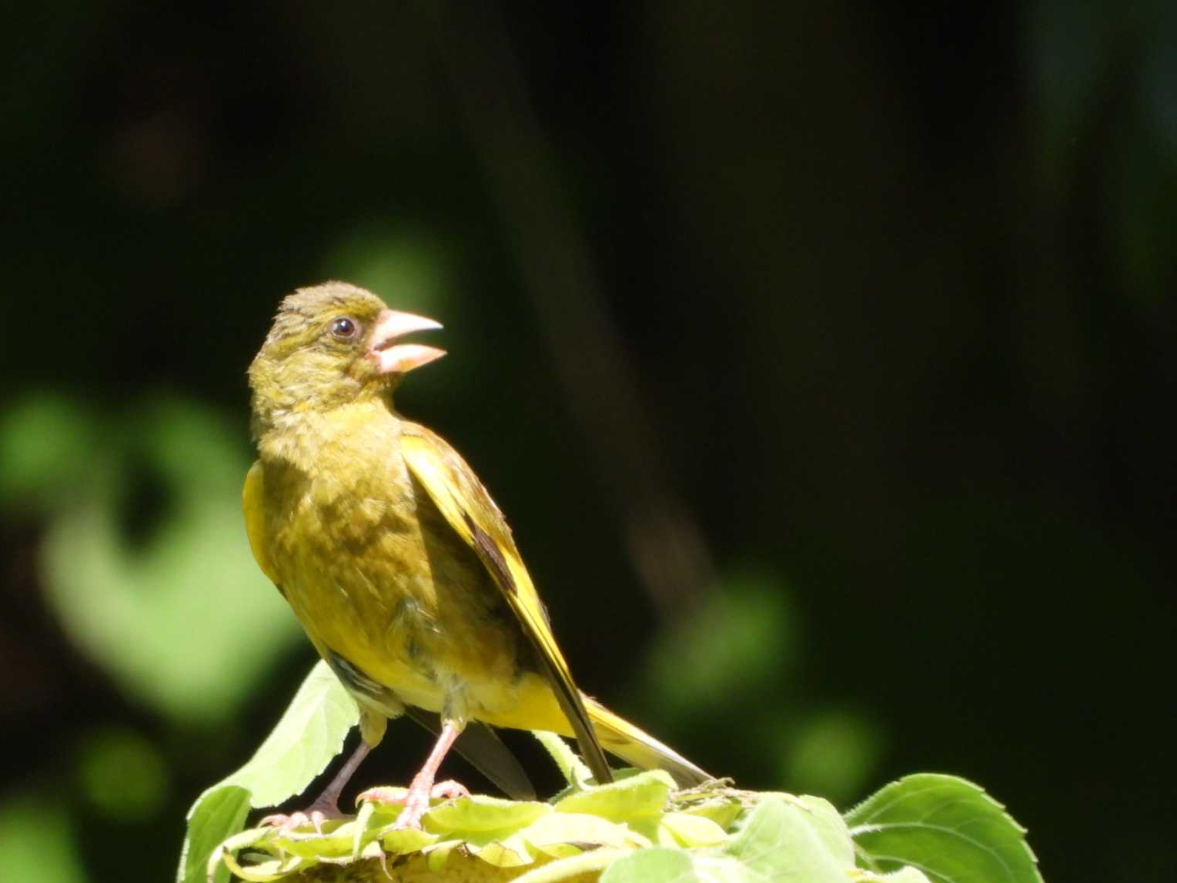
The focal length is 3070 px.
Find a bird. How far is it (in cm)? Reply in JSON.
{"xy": [403, 555], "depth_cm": 60.4}
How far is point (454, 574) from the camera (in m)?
0.61
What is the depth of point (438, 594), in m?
0.60
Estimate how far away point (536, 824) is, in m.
0.39
